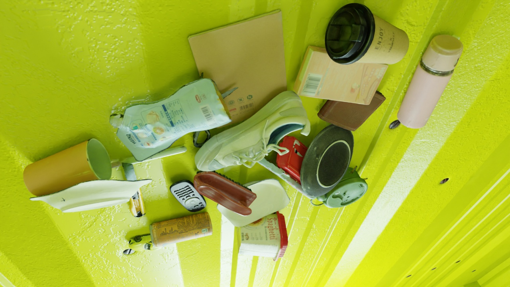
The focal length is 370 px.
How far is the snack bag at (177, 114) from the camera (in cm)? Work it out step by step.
Edges: (119, 139), (220, 96)
True span parallel to the image plane: about 18.4 cm
Span in pixels = sqrt((220 - 119)^2 + (139 - 96)^2) = 110 px
Depth = focal length * true span / span in pixels = 370 * 18.4 / 110 = 61.9 cm
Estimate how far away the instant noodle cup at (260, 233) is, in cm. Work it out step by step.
Edges: (275, 212), (275, 261)
True span parallel to the image plane: about 13.3 cm
Span in pixels = 261 - 212 = 49 px
Depth = focal length * true span / span in pixels = 370 * 13.3 / 49 = 100.4 cm
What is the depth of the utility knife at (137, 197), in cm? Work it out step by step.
Edges: (129, 163), (138, 217)
True span parallel to the image plane: about 11.4 cm
Span in pixels = sqrt((138 - 129)^2 + (217 - 163)^2) = 55 px
Depth = focal length * true span / span in pixels = 370 * 11.4 / 55 = 76.7 cm
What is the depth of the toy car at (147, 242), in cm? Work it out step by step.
Edges: (131, 249), (162, 246)
True span parallel to the image plane: about 7.8 cm
Span in pixels = sqrt((162 - 131)^2 + (249 - 246)^2) = 31 px
Depth = focal length * true span / span in pixels = 370 * 7.8 / 31 = 93.1 cm
